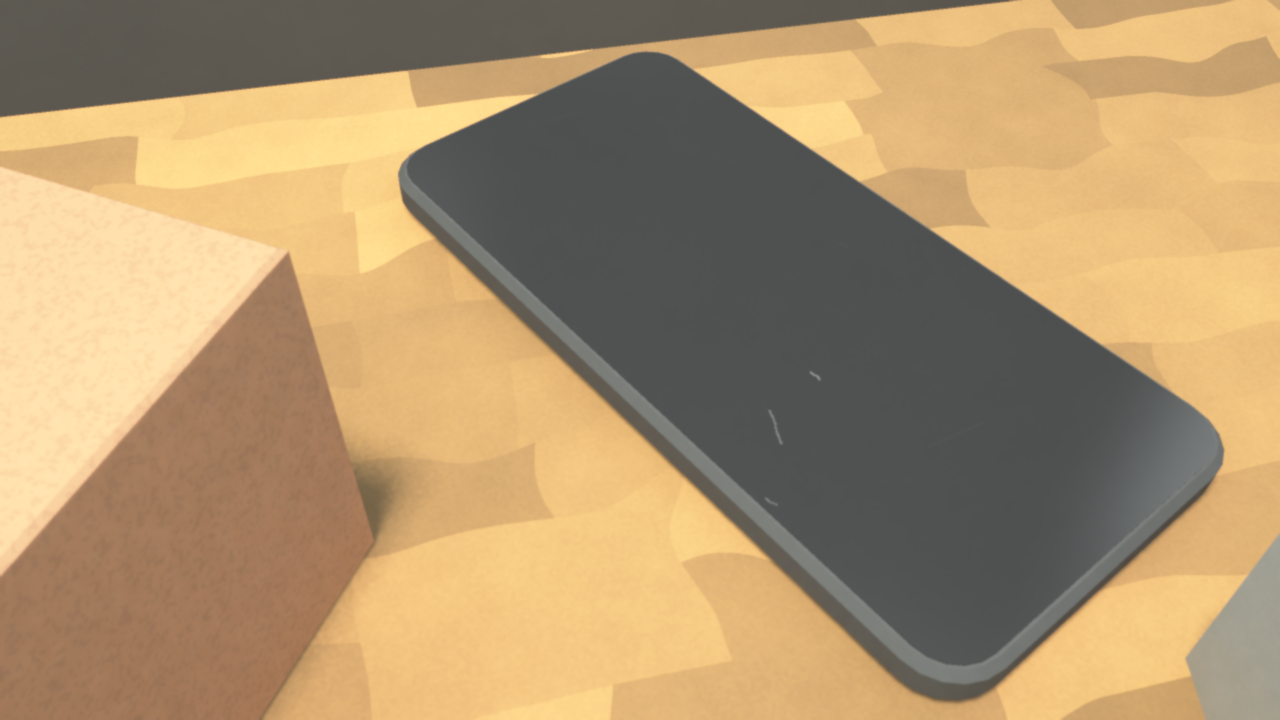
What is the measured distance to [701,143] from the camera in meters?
0.240

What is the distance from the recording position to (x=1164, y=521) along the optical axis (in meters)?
0.179

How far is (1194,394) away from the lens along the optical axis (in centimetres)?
20.5

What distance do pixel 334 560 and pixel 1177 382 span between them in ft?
0.492

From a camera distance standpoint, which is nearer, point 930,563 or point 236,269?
point 236,269

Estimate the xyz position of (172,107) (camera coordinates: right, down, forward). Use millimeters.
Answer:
(-107, -58, 261)

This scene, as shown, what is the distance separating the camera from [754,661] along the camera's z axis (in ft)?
0.555

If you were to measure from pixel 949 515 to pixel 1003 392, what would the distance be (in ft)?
0.094

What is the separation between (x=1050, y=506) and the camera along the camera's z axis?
17.8 centimetres

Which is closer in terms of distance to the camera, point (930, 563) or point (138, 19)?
point (930, 563)

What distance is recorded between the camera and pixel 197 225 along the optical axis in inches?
5.40

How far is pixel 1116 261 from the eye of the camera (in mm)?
229

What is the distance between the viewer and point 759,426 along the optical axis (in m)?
0.189

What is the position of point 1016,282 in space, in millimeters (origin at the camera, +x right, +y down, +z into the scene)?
(74, -15, 224)

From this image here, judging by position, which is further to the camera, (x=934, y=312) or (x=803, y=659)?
(x=934, y=312)

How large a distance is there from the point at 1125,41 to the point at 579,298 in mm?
165

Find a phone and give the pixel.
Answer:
(820, 364)
